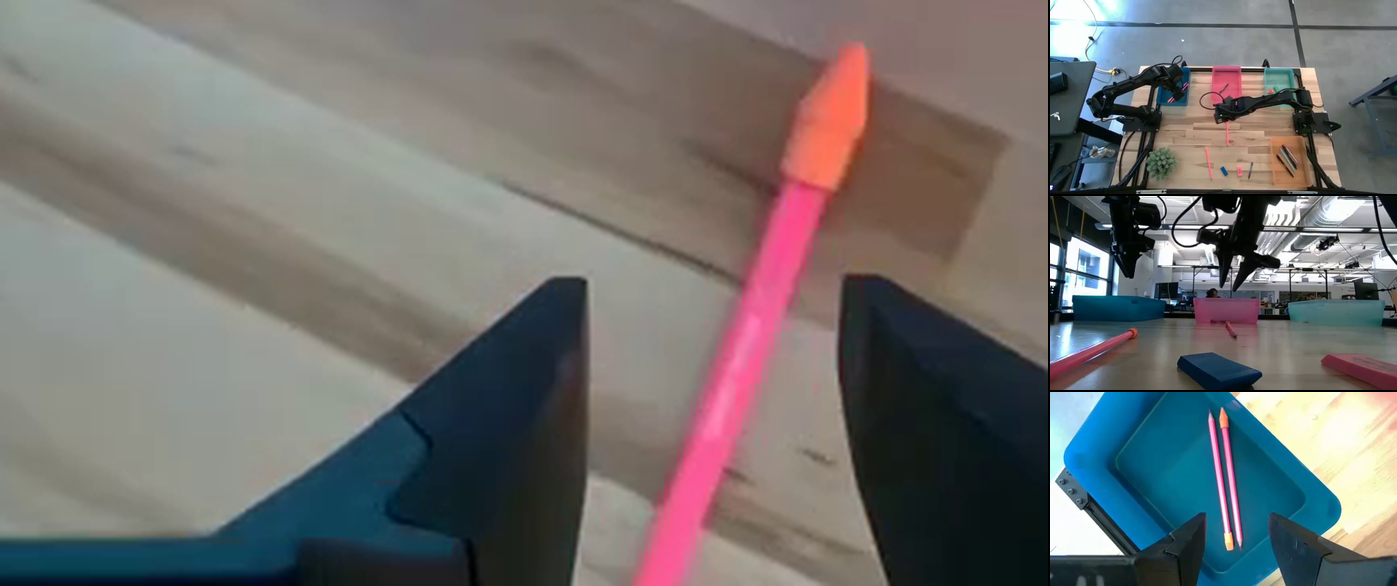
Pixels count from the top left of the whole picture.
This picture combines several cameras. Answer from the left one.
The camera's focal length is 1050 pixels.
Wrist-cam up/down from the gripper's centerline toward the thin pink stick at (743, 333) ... down
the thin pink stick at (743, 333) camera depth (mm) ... 187
